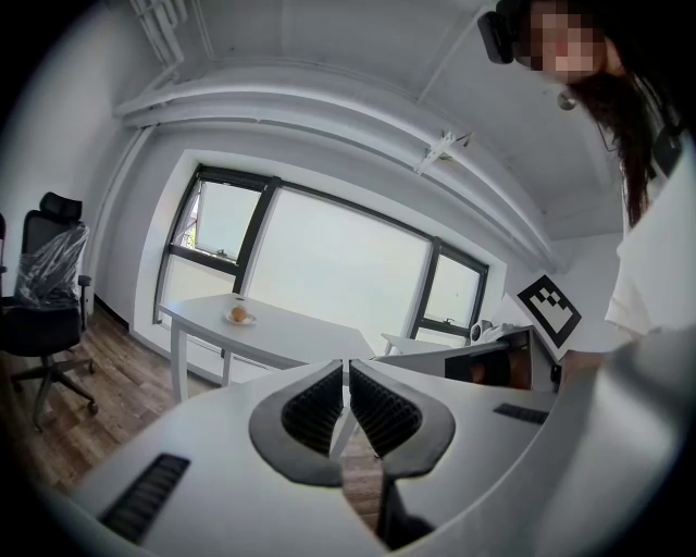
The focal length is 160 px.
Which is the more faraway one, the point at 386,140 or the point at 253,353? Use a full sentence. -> Comparing the point at 386,140 with the point at 253,353, the object at greater depth is the point at 386,140.
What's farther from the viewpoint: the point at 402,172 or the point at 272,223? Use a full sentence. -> Of the point at 402,172 and the point at 272,223, the one farther from the camera is the point at 272,223.
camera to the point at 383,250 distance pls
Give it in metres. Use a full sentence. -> The point at 383,250 has a depth from the camera of 1.55 m.
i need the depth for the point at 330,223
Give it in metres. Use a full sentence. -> The estimated depth of the point at 330,223 from the camera is 1.45 m.
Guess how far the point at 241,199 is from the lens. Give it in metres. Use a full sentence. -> Looking through the camera, the point at 241,199 is about 1.35 m away.
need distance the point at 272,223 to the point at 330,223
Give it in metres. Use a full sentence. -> The 3D distance between the point at 272,223 and the point at 330,223 comes to 0.52 m.
